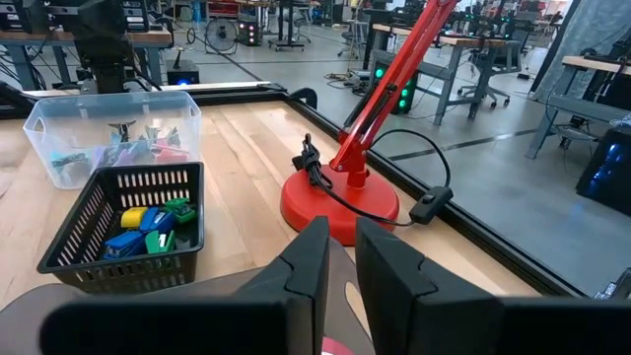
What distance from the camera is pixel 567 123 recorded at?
9.251ft

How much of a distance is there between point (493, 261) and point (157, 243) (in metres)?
0.351

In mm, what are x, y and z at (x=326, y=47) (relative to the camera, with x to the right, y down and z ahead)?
(234, -2309, 5754)

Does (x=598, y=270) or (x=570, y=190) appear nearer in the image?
(x=598, y=270)

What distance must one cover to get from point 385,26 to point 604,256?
114.08 inches

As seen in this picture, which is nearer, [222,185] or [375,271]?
[375,271]

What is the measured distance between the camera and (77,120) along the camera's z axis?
1.567ft

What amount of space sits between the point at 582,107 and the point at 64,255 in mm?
2994

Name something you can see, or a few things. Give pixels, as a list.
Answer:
- clear bin (39, 117)

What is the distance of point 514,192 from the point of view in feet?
7.167

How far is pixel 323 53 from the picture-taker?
5.489m

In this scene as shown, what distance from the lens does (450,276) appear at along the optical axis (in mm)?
66

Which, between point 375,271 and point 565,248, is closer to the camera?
point 375,271

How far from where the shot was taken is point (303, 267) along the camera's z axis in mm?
68

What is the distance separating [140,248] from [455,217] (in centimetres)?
35.3

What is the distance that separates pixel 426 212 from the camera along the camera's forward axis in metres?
0.384

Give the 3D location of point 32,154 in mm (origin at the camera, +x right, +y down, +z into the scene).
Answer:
(-418, -32, 470)

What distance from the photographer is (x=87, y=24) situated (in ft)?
1.352
